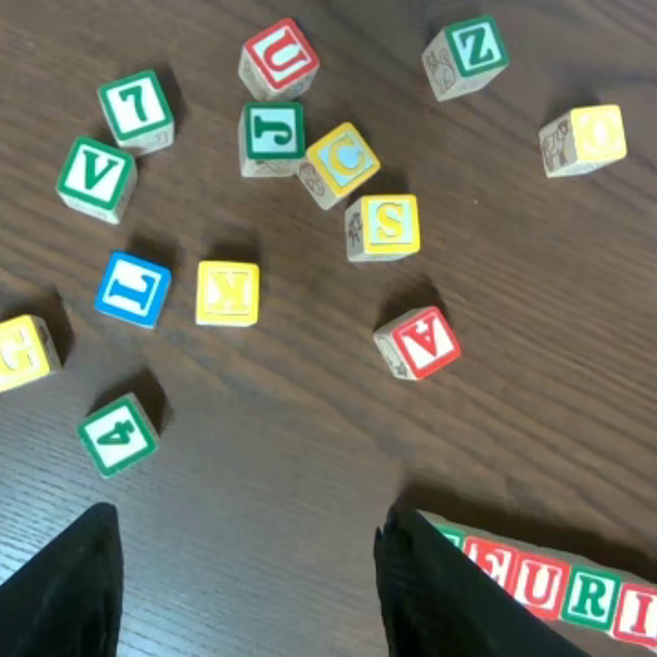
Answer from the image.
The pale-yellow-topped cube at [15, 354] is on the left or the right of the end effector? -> left
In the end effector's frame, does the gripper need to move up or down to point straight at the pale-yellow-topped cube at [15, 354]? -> Down.
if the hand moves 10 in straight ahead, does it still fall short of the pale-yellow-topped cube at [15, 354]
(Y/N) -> N.
